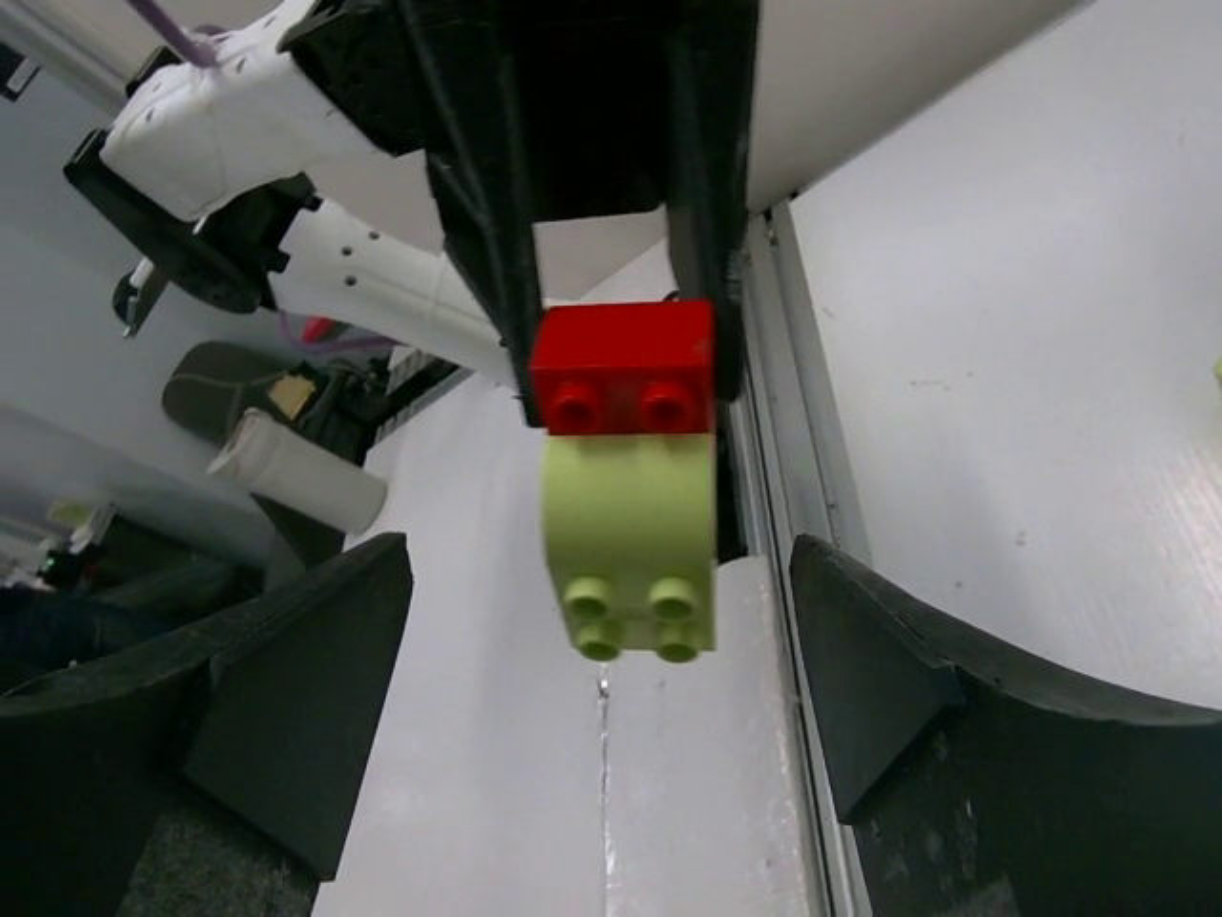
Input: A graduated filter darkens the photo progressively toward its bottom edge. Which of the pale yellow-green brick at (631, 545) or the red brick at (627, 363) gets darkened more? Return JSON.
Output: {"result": "the pale yellow-green brick"}
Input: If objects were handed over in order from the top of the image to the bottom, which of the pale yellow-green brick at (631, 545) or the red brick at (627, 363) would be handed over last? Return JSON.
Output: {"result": "the pale yellow-green brick"}
